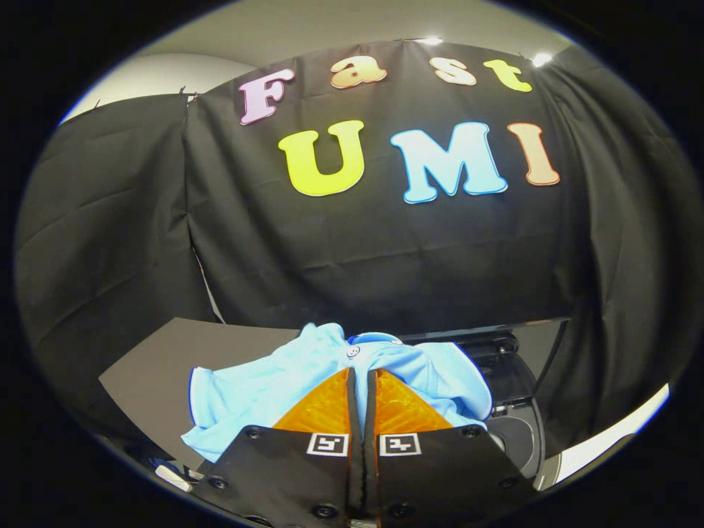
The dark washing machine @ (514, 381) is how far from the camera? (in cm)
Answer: 26.2 centimeters.
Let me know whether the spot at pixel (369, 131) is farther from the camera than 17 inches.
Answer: Yep.
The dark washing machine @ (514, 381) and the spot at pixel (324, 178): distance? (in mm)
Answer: 854 millimeters.
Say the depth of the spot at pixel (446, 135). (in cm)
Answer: 65.1 centimeters.
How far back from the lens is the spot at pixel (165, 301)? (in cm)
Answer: 71.3 centimeters.
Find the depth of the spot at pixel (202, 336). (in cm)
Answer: 35.6 centimeters.
